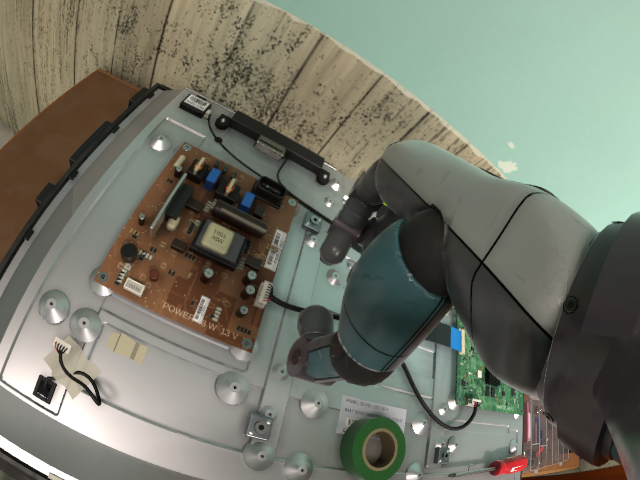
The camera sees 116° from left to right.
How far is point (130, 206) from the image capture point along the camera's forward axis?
0.797ft

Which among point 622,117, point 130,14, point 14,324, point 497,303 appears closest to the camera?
point 497,303

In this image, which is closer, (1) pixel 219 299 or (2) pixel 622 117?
(1) pixel 219 299

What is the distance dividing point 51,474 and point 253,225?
0.897ft

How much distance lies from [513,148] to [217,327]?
1.410ft

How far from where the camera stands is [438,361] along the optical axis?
0.34 metres

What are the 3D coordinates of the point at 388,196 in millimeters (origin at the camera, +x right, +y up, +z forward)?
(30, 19, 135)

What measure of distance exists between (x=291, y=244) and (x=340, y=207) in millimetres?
92

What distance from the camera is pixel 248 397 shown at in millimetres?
224

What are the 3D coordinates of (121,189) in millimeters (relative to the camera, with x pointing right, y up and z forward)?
(-179, 46, 244)

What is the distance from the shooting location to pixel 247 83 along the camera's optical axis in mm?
397

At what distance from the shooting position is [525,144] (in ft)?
1.20

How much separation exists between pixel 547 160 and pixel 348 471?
46.8cm

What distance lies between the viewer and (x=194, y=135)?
1.031 feet

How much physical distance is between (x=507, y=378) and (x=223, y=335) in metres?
0.21

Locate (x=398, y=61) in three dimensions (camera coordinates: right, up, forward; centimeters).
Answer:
(9.5, 21.5, 33.2)

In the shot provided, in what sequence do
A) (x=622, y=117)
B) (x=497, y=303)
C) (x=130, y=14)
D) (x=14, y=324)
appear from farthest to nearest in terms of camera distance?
1. (x=130, y=14)
2. (x=622, y=117)
3. (x=14, y=324)
4. (x=497, y=303)

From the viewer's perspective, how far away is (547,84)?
29.1 centimetres

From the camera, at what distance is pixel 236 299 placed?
0.813 feet

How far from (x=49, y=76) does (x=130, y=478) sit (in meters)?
0.70

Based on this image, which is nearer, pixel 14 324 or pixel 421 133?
pixel 14 324

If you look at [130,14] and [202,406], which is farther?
[130,14]

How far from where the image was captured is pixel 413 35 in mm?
302
